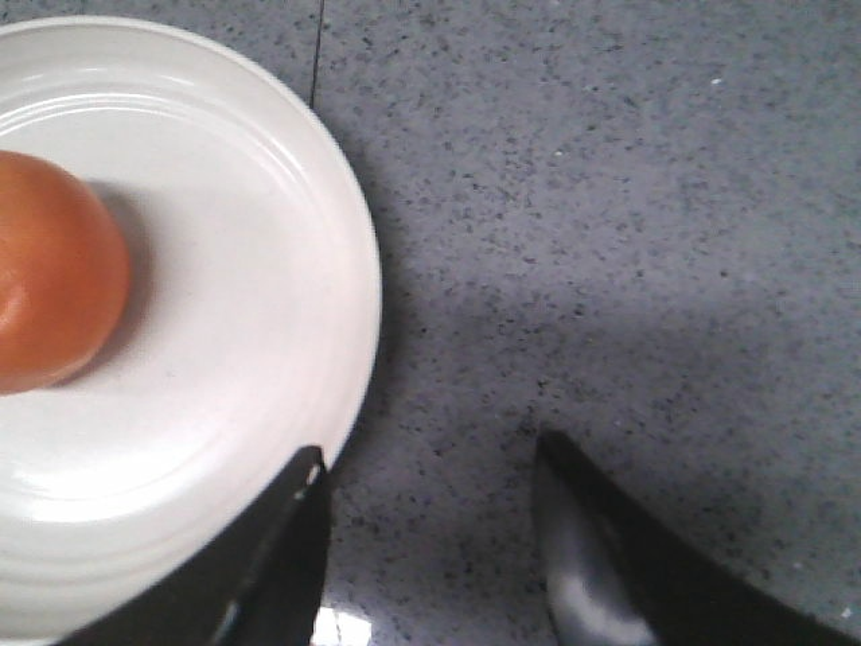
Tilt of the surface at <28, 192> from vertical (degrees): 52°
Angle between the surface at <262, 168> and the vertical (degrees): 67°
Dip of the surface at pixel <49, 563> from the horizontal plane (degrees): 22°
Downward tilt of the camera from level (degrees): 75°
